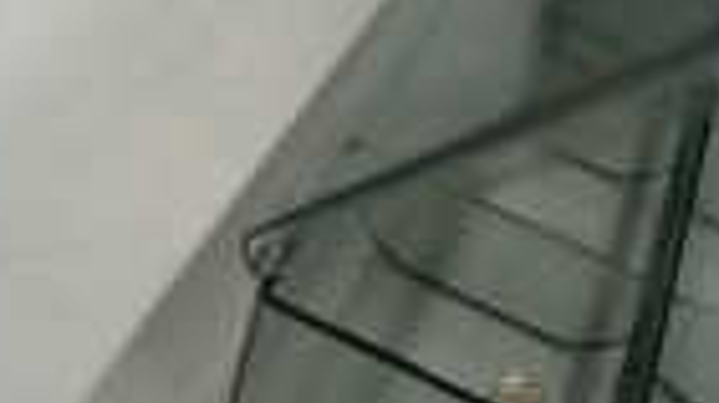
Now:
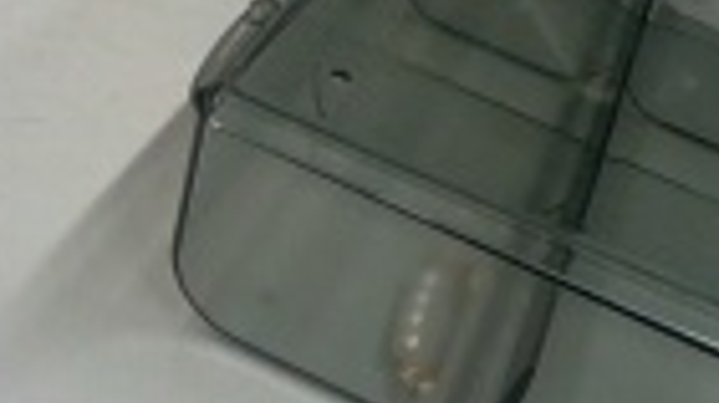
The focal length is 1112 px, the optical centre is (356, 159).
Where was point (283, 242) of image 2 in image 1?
out of view
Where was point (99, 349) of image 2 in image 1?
out of view
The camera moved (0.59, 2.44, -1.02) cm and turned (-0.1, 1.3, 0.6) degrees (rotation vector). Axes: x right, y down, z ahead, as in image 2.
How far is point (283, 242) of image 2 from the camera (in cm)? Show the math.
Same point in image 1: out of view, so can't triangulate
Estimated depth ≈ 17.2 cm
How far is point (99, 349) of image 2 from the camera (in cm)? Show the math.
Same point in image 1: out of view, so can't triangulate
Estimated depth ≈ 18.3 cm
